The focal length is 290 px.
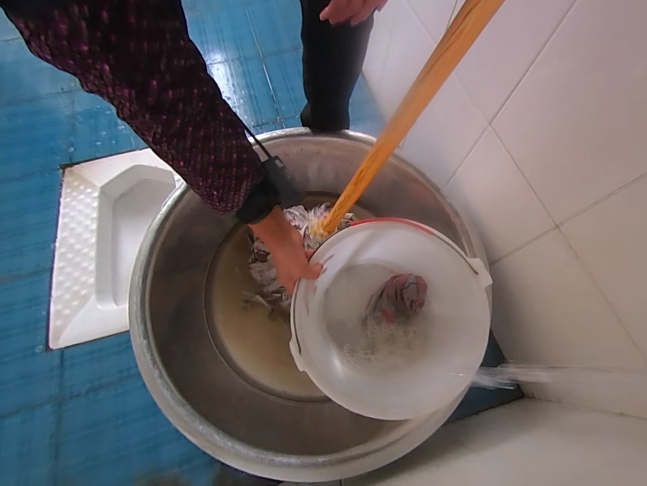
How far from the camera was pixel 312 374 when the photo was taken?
42.0 cm

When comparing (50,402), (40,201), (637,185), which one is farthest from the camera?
(40,201)

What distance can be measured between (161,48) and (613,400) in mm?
673

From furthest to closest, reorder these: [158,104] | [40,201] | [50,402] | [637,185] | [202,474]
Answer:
[40,201]
[50,402]
[202,474]
[637,185]
[158,104]

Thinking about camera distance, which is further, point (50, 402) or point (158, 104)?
point (50, 402)

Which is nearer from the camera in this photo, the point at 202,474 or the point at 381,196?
the point at 202,474

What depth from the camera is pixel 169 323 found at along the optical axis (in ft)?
1.792

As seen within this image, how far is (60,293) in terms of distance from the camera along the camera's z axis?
691 millimetres

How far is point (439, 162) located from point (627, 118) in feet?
1.042

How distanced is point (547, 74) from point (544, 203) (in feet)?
0.556

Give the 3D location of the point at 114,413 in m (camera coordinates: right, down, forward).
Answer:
(-0.421, 0.344, 0.589)

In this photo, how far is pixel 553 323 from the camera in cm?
46.2

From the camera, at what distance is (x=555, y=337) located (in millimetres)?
465

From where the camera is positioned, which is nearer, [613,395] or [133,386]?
[613,395]

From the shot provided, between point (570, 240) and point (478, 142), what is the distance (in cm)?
21.9

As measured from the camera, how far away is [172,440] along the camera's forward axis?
0.563 metres

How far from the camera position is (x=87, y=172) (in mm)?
811

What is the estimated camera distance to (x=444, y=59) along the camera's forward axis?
10.71 inches

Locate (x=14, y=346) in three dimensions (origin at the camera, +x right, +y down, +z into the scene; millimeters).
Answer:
(-675, 226, 638)

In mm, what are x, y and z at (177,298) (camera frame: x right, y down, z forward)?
(-289, 110, 580)

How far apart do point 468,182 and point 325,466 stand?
53.6 centimetres

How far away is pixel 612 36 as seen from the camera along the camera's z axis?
0.984 feet

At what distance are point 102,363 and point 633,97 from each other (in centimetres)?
95.9
